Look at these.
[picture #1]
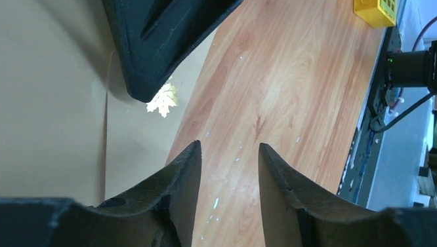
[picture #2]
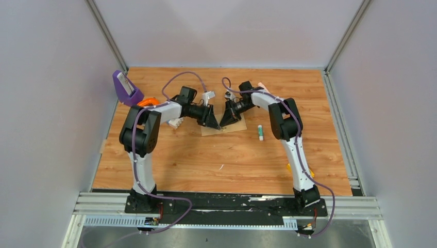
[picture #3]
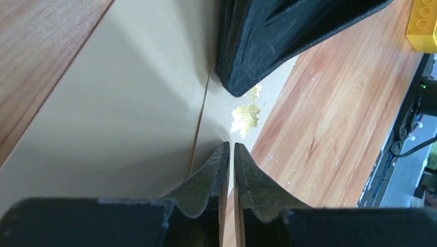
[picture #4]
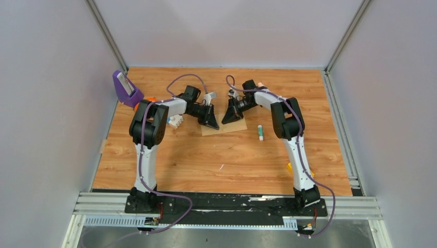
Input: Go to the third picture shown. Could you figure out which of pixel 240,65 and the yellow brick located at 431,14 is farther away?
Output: yellow brick located at 431,14
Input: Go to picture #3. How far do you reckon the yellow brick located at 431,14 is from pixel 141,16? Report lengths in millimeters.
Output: 401
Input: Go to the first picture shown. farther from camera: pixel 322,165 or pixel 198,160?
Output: pixel 322,165
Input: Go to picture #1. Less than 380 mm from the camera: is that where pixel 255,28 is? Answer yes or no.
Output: yes
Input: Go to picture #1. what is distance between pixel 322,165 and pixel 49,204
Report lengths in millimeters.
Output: 346
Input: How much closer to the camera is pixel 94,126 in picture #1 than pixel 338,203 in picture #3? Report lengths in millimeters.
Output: 174
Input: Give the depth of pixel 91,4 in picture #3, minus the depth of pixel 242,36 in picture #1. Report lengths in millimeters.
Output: -134
